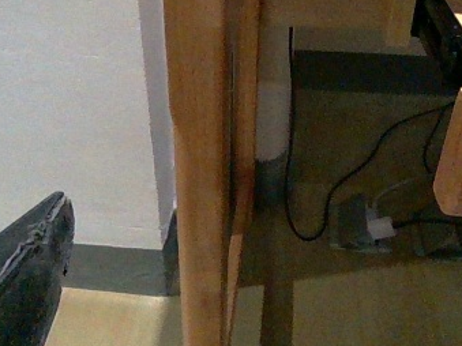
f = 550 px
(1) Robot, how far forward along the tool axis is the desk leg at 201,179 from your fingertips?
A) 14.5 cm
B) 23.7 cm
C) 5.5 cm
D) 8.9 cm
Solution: B) 23.7 cm
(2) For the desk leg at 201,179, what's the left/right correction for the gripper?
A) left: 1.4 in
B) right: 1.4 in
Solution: A) left: 1.4 in
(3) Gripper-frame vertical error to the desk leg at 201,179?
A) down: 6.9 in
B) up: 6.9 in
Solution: A) down: 6.9 in
